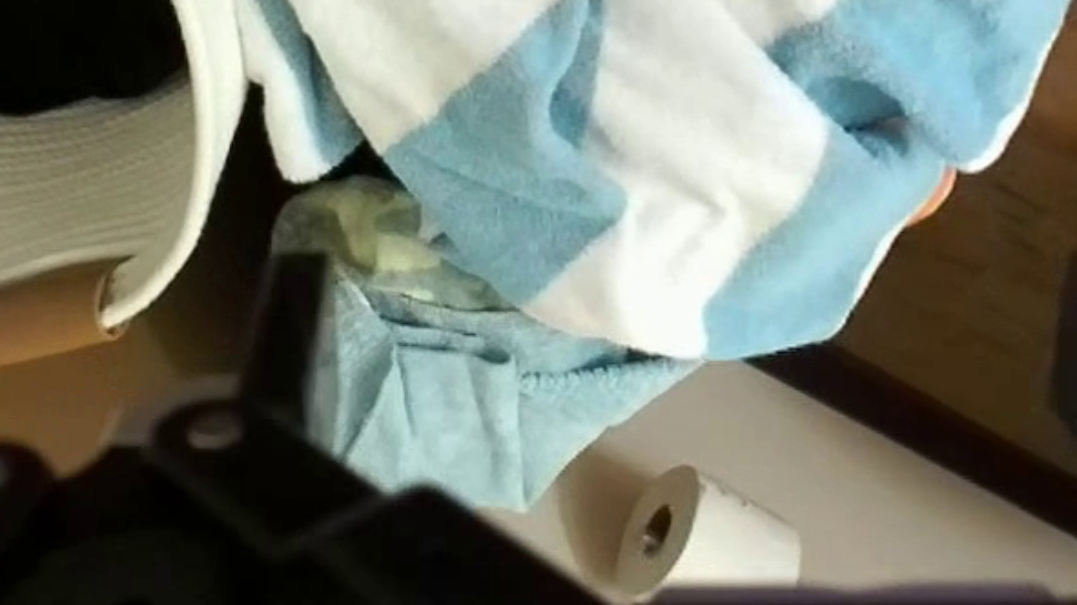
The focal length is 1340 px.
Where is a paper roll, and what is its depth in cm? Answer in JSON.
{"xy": [709, 538], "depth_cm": 106.4}
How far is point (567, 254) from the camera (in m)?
0.612
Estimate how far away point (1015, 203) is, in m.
1.475
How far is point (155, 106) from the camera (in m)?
0.733
